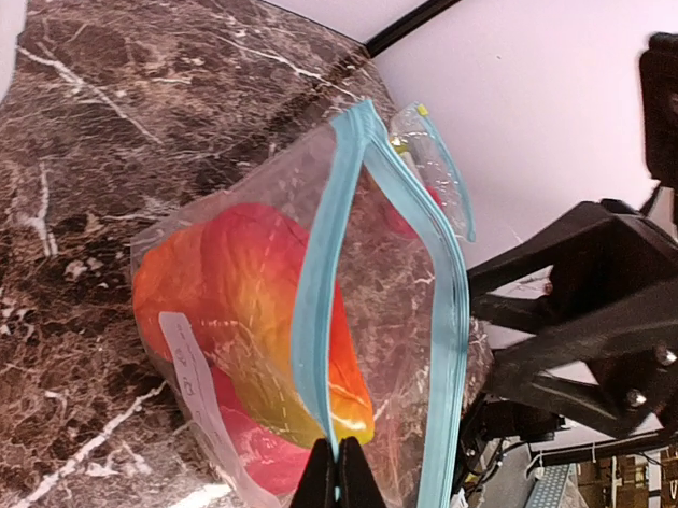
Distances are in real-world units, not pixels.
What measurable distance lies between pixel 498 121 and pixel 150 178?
2.086 ft

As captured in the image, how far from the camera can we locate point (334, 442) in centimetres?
8.5

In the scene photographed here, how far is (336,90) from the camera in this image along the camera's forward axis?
20.93 inches

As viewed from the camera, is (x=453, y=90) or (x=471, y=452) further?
(x=453, y=90)

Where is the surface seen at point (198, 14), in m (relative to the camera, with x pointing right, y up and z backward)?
(-0.167, 0.289, -0.358)

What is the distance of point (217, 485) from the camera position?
0.720ft

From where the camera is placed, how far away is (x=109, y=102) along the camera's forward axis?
0.813ft

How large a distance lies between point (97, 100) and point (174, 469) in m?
0.288

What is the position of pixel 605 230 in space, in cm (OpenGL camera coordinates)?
(11.1, 1.0, -12.7)

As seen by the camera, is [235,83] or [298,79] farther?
[298,79]

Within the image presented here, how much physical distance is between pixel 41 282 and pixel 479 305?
24.6 cm

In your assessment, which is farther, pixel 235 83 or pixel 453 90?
pixel 453 90

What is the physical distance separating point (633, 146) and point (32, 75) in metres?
0.831

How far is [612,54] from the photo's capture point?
482 millimetres

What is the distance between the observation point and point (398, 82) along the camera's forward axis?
0.758 m

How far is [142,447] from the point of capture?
0.193m

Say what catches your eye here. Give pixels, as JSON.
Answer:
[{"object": "food", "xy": [241, 297]}, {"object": "blue zipper", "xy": [316, 320]}]

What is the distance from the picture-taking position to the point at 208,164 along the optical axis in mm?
310
